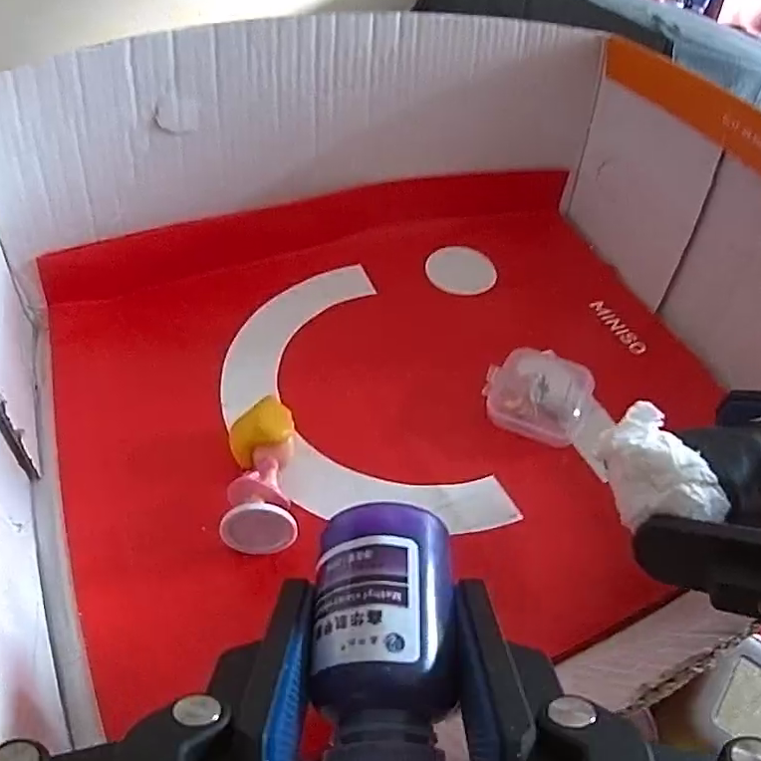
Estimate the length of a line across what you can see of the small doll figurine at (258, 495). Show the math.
Physical size ≈ 4.7 cm
Endpoints: (258, 400), (258, 554)
Size in pixels = 554 - 400 = 154 px
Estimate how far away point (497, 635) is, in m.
0.099
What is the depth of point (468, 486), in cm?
19.5
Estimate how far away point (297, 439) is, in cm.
20.1
